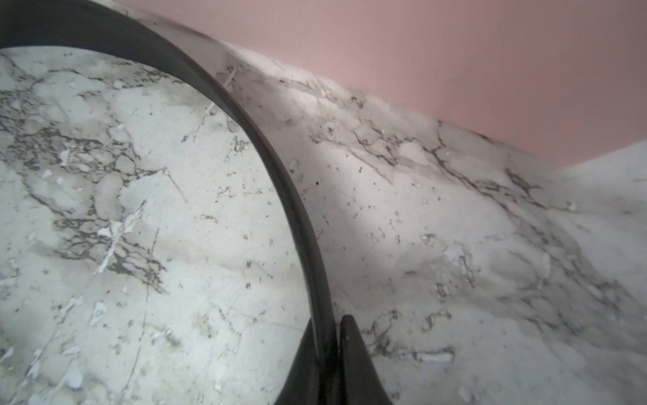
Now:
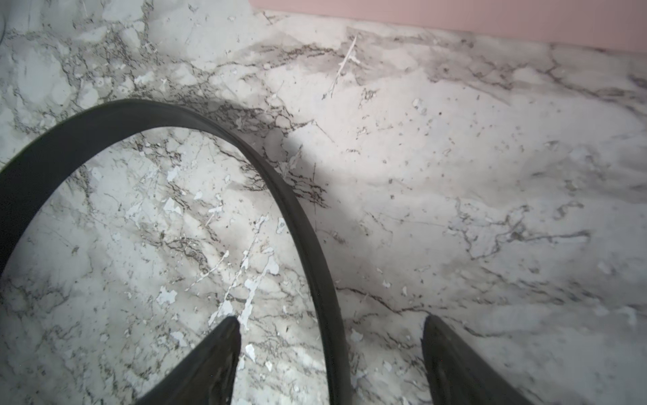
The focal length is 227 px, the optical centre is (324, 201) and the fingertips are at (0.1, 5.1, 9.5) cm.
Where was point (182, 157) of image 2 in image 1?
out of view
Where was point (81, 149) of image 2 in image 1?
out of view
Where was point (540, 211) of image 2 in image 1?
[408, 319]
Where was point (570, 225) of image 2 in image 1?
[436, 339]
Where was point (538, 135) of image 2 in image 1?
[416, 225]
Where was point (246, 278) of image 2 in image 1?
[32, 393]
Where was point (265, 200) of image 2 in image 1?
[81, 275]
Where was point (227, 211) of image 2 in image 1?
[22, 286]
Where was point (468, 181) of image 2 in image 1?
[337, 274]
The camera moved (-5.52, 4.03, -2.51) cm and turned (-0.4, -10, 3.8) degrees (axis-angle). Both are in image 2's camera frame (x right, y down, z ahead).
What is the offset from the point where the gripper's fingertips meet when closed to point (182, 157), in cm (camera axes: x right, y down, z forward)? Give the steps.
In image 1: out of view, so can't triangulate
Depth ≈ 17.7 cm
Right of the camera ≈ -11.1 cm
Down from the camera ≈ -3.2 cm
From the fingertips = (right, down, depth) - fingertips = (-11.1, -3.2, 17.7) - (0.1, 5.1, 9.5) = (-11.2, -8.3, 8.2) cm
Between the fingers? no
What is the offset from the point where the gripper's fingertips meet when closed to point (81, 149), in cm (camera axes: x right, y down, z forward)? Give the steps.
In image 1: out of view, so can't triangulate
Depth ≈ 19.4 cm
Right of the camera ≈ -20.9 cm
Down from the camera ≈ -4.1 cm
From the fingertips = (right, down, depth) - fingertips = (-20.9, -4.1, 19.4) - (0.1, 5.1, 9.5) = (-21.0, -9.2, 9.9) cm
Between the fingers? no
